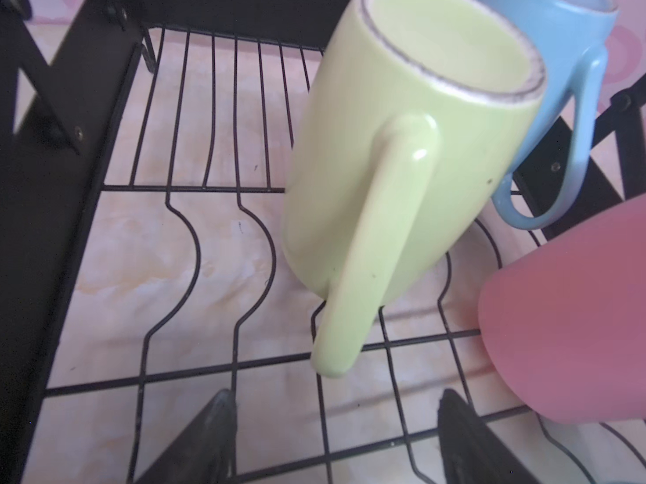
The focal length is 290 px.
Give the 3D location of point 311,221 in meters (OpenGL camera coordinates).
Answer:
(-0.004, 0.007, -0.111)

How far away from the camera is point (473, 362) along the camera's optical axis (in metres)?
0.15

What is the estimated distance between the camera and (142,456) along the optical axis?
11.2cm

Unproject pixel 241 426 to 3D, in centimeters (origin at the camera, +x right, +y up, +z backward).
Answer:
(-3.3, -7.0, -12.2)

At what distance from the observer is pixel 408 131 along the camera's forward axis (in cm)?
7.0

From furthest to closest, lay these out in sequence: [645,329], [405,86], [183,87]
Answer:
1. [183,87]
2. [645,329]
3. [405,86]

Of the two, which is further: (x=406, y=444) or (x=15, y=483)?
(x=406, y=444)

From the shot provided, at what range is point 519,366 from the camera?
0.14m

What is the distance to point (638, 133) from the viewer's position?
147mm

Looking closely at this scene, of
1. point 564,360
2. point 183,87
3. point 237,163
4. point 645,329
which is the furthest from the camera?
point 183,87

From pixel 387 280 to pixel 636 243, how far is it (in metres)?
0.09

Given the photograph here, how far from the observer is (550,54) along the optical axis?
12.2cm

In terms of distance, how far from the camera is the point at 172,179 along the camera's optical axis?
170 millimetres

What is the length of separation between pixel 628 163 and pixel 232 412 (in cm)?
22.1

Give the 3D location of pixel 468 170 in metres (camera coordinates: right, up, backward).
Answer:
(0.039, 0.018, -0.077)

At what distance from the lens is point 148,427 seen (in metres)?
0.12

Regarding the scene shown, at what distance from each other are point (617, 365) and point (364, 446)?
0.10 meters

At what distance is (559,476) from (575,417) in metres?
0.03

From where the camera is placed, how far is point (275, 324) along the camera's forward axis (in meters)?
0.14

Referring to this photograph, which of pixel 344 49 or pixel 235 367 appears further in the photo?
pixel 235 367

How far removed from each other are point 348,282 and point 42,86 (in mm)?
124

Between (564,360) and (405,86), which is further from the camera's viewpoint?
(564,360)

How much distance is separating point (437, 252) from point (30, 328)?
14.5cm
